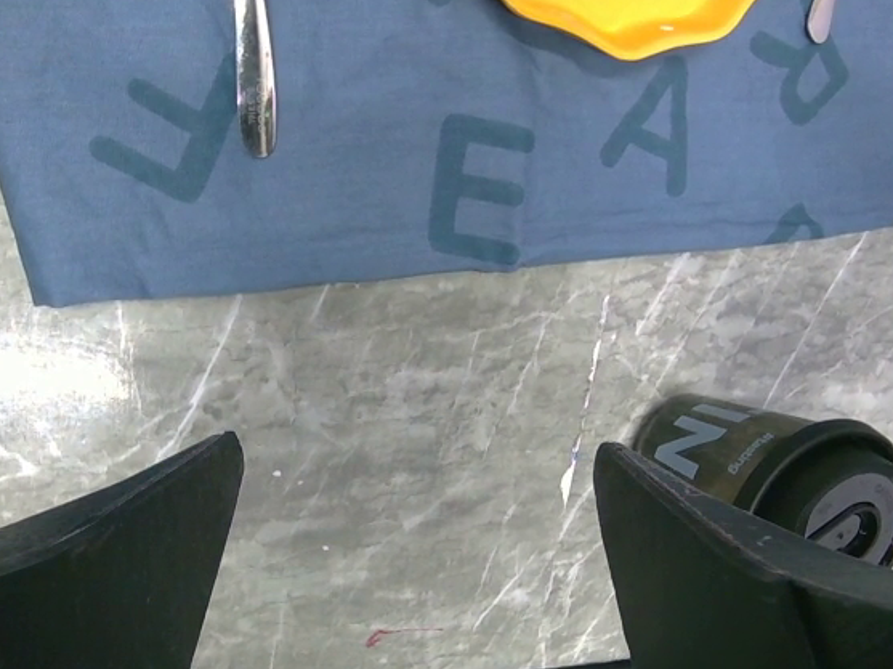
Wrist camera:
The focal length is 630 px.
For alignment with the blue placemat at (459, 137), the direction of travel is right.
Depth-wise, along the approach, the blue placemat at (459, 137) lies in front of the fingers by 16.0 cm.
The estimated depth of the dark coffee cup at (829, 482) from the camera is 23.8 cm.
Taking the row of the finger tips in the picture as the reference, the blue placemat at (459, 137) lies above it.
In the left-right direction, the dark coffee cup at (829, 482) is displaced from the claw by 15.4 cm right.
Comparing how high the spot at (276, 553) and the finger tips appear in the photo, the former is lower.
